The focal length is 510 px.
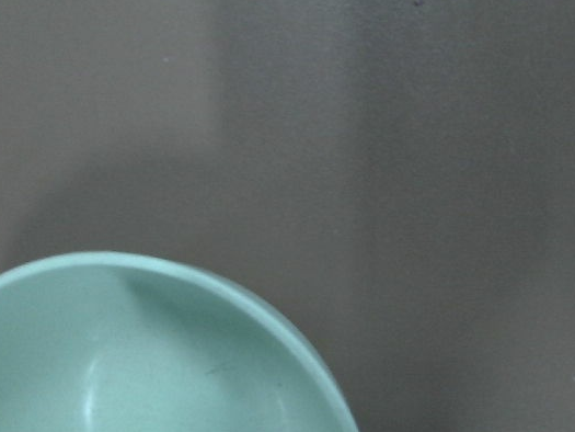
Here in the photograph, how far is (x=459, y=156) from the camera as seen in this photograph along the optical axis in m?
0.17

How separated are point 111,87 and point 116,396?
0.11 metres

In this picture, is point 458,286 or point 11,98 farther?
point 11,98

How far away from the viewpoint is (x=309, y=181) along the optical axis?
0.18 meters

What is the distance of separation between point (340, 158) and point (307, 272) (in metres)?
0.04

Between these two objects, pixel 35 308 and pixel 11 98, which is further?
pixel 11 98

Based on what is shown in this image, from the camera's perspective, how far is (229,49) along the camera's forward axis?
17.7cm

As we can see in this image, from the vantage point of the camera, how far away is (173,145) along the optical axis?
0.600 ft

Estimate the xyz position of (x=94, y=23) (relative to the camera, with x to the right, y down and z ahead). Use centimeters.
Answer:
(-6.9, -6.9, 18.4)

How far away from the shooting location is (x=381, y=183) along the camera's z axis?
0.17 m

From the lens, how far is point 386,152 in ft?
0.56

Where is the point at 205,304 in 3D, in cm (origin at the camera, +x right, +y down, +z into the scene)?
(-2.7, 2.9, 16.8)

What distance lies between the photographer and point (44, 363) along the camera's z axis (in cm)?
17.2

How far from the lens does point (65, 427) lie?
178 millimetres

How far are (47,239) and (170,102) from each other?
7.1cm

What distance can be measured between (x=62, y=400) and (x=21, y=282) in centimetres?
4.9

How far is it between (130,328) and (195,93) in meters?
0.09

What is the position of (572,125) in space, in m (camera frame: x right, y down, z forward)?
(0.092, -0.029, 0.161)

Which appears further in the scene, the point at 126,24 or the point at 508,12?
the point at 126,24

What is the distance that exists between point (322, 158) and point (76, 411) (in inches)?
4.93

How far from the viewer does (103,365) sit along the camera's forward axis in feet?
0.59
